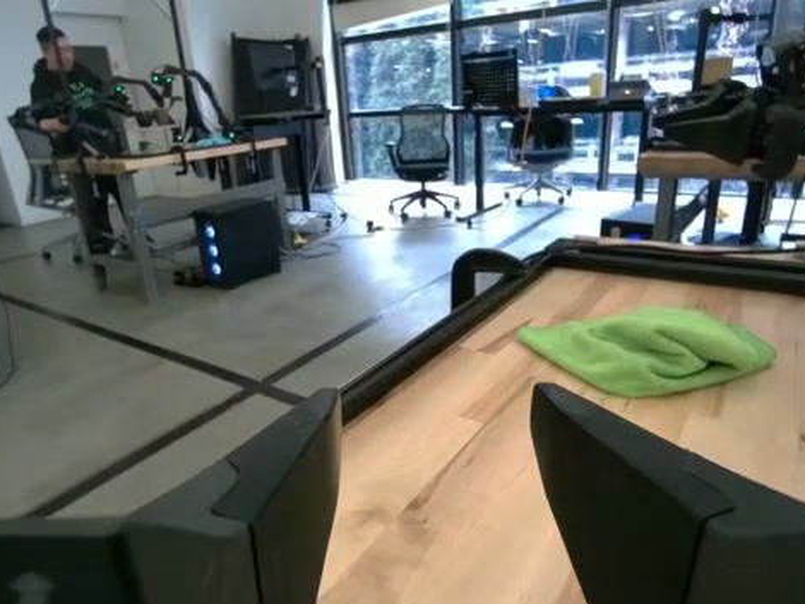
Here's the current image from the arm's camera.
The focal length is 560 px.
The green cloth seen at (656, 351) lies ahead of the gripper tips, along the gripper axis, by 12.8 inches.
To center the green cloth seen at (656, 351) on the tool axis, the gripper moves 8.5 inches right and 5.2 inches down.
